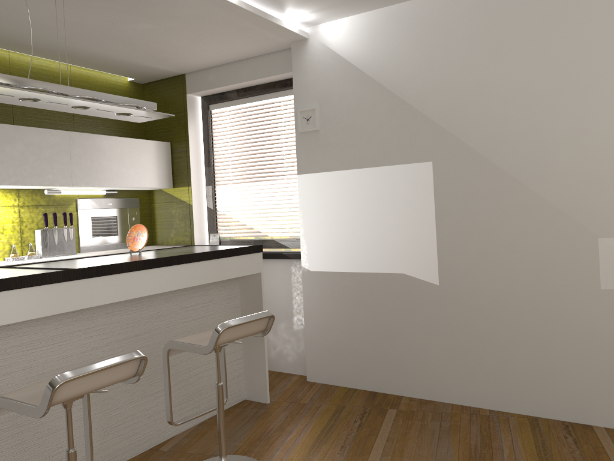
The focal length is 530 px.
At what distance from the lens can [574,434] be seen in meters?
3.06

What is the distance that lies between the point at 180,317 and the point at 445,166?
6.55 ft

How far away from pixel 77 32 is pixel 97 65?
2.71 feet

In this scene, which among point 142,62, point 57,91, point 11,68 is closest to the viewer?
point 57,91

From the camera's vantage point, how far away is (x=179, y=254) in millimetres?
3197

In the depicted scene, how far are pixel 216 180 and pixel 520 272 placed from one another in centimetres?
288

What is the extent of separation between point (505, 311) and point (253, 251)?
171 centimetres

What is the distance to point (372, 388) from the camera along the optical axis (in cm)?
394

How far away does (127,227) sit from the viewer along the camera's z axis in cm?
499

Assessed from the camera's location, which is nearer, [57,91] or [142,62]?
[57,91]

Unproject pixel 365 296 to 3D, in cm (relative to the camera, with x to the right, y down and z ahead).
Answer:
(43, 49, 393)

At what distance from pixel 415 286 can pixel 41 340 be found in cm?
235

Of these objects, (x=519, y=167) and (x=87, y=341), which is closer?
(x=87, y=341)

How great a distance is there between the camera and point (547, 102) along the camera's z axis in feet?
10.5

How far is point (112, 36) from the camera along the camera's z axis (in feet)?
12.5

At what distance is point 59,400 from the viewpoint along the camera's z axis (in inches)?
71.5

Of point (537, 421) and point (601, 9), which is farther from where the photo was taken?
point (537, 421)

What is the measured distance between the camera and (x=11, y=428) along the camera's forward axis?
246 centimetres

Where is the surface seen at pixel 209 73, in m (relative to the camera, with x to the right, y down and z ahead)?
(-0.87, -1.40, 4.75)

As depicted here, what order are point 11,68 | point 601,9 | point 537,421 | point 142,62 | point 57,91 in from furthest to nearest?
point 142,62 > point 11,68 > point 537,421 > point 601,9 > point 57,91

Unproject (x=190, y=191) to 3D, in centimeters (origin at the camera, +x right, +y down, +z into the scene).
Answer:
(-108, -37, 495)

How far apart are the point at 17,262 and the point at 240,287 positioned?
1.59 m

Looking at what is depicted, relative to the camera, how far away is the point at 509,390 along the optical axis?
342 cm
